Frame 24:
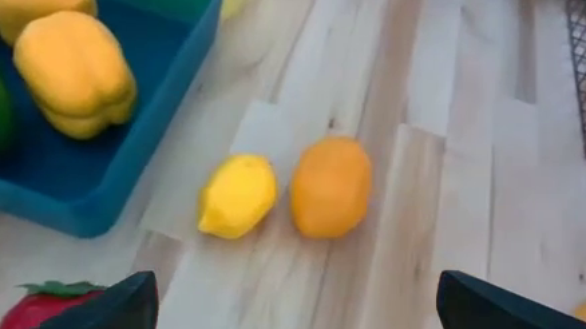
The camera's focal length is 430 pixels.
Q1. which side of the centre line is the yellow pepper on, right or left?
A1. Left.

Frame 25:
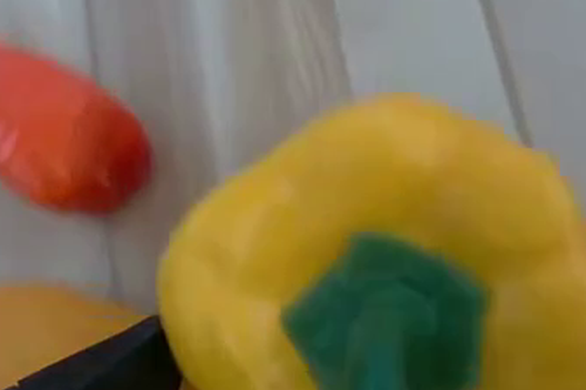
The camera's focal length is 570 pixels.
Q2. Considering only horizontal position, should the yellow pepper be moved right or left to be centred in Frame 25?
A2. Left.

